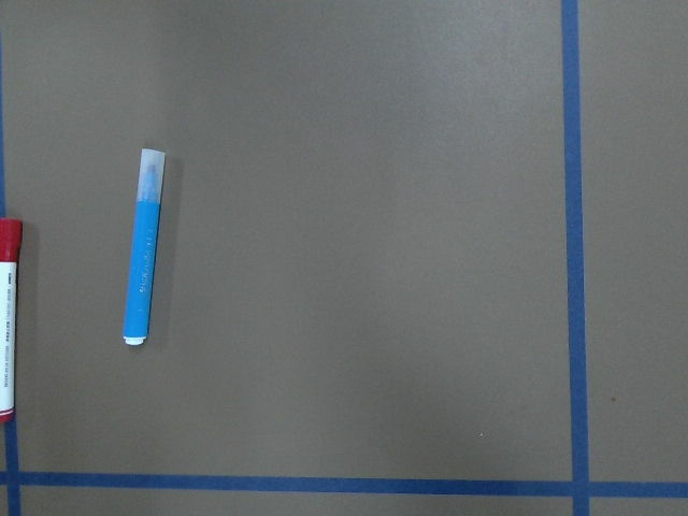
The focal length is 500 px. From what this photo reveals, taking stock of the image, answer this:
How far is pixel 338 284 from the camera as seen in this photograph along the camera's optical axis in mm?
333

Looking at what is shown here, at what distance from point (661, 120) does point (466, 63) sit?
0.414 ft

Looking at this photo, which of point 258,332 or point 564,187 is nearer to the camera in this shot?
point 564,187

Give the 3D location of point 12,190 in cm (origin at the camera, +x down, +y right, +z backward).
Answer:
(-4.8, -24.2, -36.1)

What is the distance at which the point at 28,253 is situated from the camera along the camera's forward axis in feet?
1.180

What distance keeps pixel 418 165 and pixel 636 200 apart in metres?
0.138

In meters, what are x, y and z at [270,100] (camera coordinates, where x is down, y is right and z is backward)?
(-0.106, -0.050, -0.338)

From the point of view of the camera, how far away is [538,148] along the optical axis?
317mm

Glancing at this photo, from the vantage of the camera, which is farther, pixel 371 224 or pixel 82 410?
pixel 82 410

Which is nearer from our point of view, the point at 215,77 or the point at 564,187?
the point at 564,187

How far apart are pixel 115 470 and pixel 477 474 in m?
0.252

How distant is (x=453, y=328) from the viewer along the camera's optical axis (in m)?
0.324

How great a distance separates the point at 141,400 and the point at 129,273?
3.56 inches

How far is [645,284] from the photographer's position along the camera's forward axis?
12.20 inches

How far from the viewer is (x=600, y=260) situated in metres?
0.313

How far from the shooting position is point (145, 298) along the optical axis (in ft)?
1.115

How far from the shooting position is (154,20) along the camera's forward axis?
0.347 metres

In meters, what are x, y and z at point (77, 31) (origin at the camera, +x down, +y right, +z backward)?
(-0.161, -0.191, -0.354)

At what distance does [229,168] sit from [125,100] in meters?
0.091

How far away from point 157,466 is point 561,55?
387 millimetres

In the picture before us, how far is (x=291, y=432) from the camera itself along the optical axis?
337 mm
